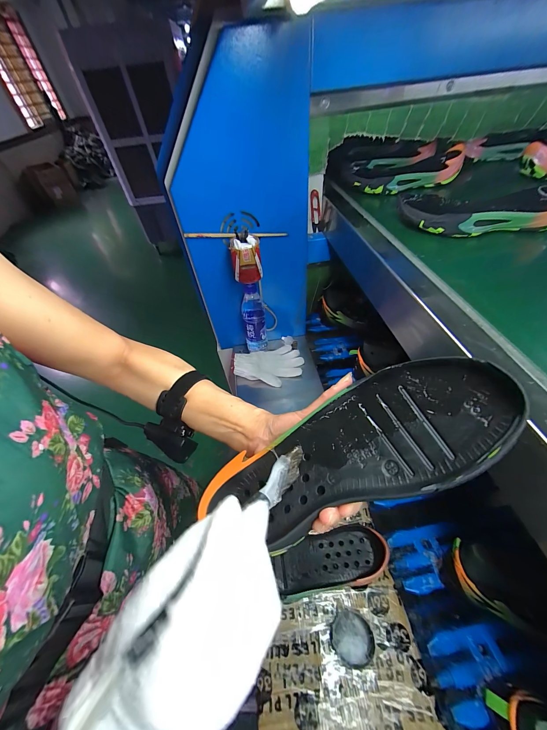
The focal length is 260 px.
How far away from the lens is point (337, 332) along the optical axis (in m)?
0.881

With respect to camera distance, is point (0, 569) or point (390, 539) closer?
point (0, 569)

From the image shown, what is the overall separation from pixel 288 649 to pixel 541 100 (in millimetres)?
1091

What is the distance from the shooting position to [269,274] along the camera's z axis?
0.742m

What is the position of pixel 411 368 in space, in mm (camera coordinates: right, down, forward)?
(118, 3, 227)

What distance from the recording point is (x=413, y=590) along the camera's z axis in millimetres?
462

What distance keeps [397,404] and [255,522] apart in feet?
0.492

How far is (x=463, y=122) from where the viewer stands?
538 millimetres

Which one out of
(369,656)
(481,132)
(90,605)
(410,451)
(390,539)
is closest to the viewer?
(410,451)

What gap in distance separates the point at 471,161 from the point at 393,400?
78.1cm

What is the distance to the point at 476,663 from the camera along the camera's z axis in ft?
1.303

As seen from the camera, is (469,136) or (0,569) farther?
(469,136)

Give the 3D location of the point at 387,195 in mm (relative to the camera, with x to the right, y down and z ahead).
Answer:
(245, -365, 567)

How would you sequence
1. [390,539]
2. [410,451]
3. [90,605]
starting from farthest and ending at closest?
1. [390,539]
2. [90,605]
3. [410,451]

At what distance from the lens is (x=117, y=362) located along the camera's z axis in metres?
0.322

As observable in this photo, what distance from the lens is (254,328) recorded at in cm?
73.2

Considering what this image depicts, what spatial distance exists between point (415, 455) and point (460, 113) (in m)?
0.696

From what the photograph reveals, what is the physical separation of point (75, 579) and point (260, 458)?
0.617ft

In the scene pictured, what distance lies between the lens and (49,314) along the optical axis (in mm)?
236

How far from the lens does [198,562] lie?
159mm

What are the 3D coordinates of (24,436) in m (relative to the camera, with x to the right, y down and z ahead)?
(-0.159, 0.045, 0.169)

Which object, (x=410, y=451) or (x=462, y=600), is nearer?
(x=410, y=451)

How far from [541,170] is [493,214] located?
316 millimetres
